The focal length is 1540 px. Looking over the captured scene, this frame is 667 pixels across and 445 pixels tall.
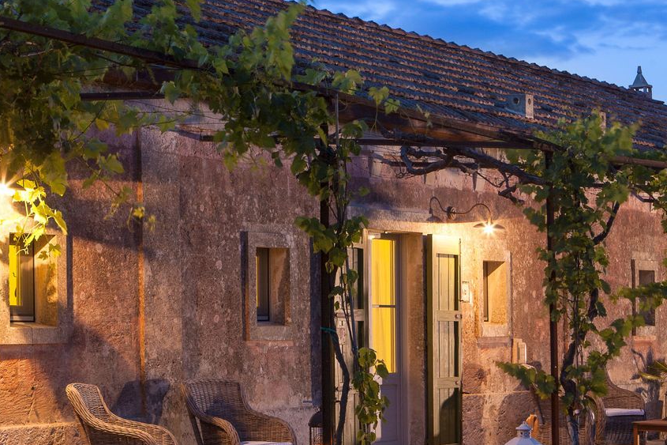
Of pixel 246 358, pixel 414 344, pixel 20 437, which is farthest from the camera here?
pixel 414 344

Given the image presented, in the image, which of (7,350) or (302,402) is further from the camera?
(302,402)

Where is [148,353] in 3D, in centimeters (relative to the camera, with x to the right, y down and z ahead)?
(-125, 88, 1029)

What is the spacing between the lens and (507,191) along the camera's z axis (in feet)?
39.1

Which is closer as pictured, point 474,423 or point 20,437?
point 20,437

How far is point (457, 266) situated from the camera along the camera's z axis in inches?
539

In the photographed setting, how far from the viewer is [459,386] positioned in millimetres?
13711

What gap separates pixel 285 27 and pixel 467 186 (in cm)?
726

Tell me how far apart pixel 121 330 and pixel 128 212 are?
799 millimetres

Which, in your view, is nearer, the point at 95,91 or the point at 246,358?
the point at 95,91

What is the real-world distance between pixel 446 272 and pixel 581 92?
21.3 feet

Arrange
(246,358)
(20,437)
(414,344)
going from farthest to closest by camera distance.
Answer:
1. (414,344)
2. (246,358)
3. (20,437)

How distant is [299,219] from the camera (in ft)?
25.0

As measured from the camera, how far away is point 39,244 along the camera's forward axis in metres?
9.45

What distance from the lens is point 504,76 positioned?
17.7 meters

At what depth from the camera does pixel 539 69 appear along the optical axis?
62.4 feet

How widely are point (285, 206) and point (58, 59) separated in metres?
5.45

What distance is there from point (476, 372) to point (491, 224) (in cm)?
136

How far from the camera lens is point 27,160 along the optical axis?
6.97 m

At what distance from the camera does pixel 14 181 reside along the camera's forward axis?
927cm

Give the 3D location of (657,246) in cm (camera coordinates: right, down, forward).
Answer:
(352, 27, 1716)

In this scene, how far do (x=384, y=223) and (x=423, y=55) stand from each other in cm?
408

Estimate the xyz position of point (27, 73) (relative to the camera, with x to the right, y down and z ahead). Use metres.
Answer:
(-1.31, -0.64, 6.55)
